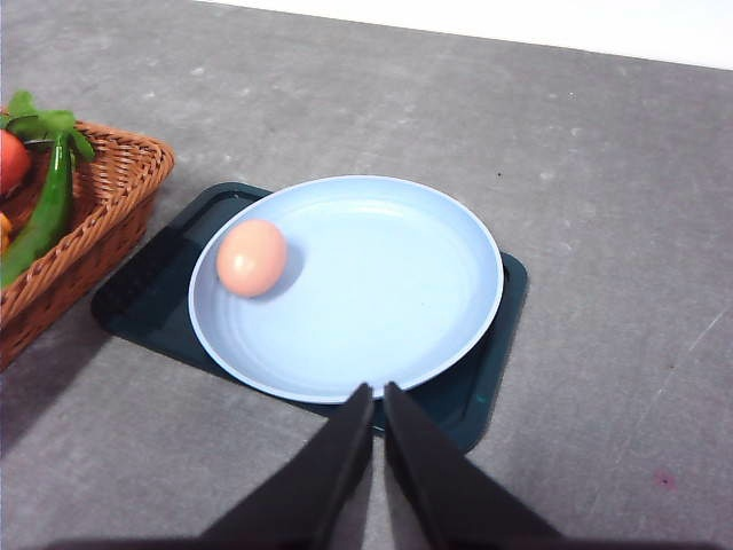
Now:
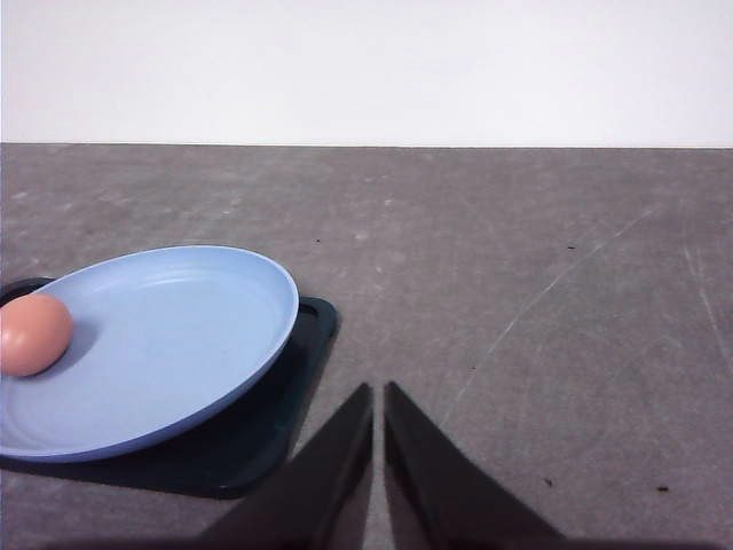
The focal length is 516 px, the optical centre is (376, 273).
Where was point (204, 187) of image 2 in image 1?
[375, 84]
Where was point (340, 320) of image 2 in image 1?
[529, 281]
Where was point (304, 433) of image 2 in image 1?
[498, 406]
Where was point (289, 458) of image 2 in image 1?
[486, 432]
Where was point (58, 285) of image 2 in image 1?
[268, 204]
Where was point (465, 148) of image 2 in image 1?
[666, 62]
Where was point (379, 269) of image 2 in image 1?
[568, 224]
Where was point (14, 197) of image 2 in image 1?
[192, 73]
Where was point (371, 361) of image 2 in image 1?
[563, 337]
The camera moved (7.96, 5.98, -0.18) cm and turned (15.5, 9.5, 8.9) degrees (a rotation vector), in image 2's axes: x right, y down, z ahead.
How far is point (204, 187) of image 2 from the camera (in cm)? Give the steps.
Same point in image 1: (375, 84)
Lens distortion: small
With the camera's turn undone = (375, 84) rotated by (-15.5, -9.5, -8.9) degrees = (273, 238)
Parallax in x = 273 − 204 = 69 px
Pixels from centre = 273 − 376 = -103 px
Depth = (focal length × move right − pixels from centre × move ahead) / parallax = (516 × 7.96 − (-103) × (-0.18)) / 69 = (4107.36 − 18.54) / 69 = 4088.82 / 69 = 59.3 cm
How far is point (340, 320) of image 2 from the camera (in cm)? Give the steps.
Same point in image 1: (529, 281)
Lens distortion: small
With the camera's turn undone = (529, 281) rotated by (-15.5, -9.5, -8.9) degrees = (453, 404)
Parallax in x = 453 − 340 = 113 px
Pixels from centre = 453 − 376 = 77 px
Depth = (focal length × move right − pixels from centre × move ahead) / parallax = (516 × 7.96 − 77 × (-0.18)) / 113 = (4107.36 − (-13.86)) / 113 = 4121.22 / 113 = 36.5 cm
